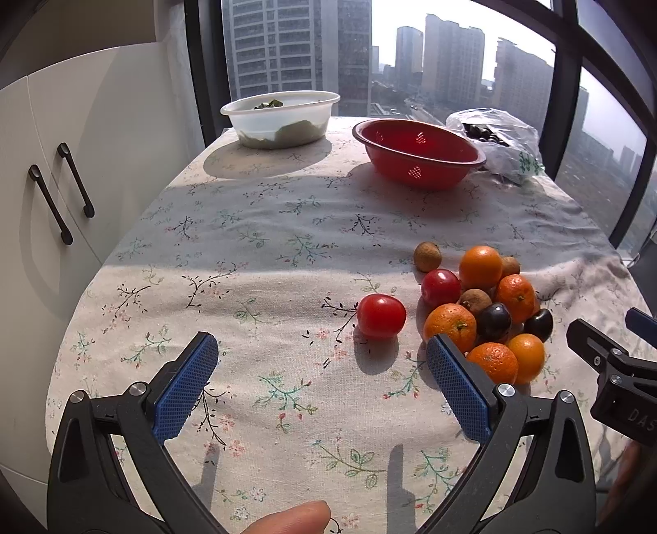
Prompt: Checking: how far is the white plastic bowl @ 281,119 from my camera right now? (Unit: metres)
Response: 0.362m or so.

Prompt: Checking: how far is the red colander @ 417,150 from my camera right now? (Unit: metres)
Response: 0.380m or so.

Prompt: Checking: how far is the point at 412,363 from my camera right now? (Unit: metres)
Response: 0.153m or so.

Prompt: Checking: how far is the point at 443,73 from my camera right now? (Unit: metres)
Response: 0.511m or so.

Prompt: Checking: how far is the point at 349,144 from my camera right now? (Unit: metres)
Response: 0.424m or so.

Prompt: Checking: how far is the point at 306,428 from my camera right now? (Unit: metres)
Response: 0.124m or so.

